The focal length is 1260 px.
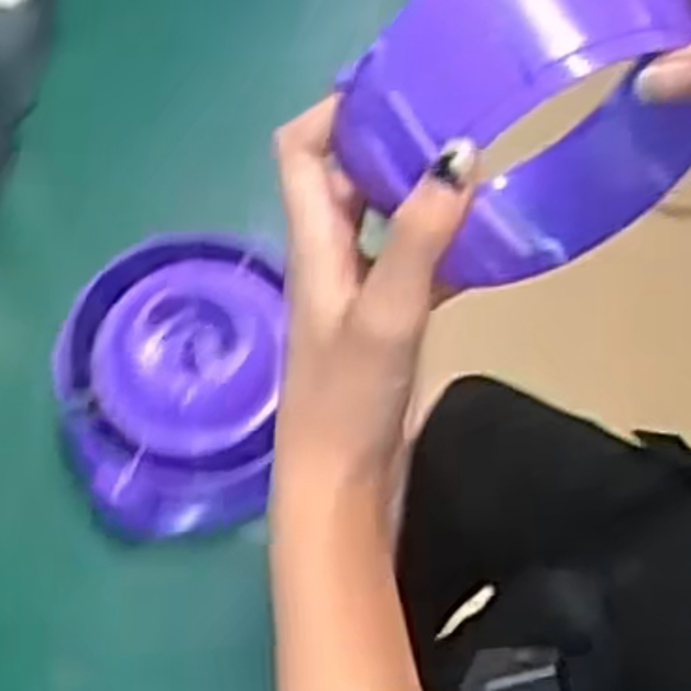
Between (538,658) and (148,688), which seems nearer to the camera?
(538,658)

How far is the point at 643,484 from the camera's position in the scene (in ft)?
2.329

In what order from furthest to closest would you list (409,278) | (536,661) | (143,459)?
1. (143,459)
2. (536,661)
3. (409,278)

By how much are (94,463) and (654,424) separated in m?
0.340

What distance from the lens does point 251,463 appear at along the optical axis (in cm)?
59.6

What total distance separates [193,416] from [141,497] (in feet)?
0.147

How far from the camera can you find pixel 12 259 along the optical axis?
2.321 feet

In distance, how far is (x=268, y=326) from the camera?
2.007 ft

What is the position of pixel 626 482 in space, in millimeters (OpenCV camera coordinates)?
(154, 75, 720)

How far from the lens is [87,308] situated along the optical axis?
2.044ft

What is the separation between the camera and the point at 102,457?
602mm

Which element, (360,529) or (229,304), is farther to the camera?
(229,304)

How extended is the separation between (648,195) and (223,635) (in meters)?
0.304

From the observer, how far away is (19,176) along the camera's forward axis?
0.711 metres

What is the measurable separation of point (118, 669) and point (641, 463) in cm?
31.7

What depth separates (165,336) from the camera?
61.5 cm

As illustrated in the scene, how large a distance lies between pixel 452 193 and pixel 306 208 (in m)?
0.064

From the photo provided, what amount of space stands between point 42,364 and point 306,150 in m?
0.349

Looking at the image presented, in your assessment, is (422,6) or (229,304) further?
(229,304)

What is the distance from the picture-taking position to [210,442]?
59.6 cm

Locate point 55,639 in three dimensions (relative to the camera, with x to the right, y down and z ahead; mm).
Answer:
(-140, 142, 611)

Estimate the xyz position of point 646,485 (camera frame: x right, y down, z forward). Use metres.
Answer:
(0.162, 0.075, 0.706)

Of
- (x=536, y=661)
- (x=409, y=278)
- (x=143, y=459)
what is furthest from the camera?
(x=143, y=459)
